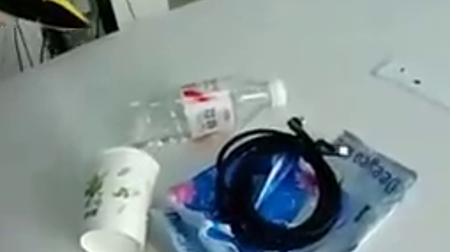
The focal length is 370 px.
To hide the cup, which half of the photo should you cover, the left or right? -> left
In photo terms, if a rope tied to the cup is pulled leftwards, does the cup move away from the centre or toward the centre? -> away from the centre
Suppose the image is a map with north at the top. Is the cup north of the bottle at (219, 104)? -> no
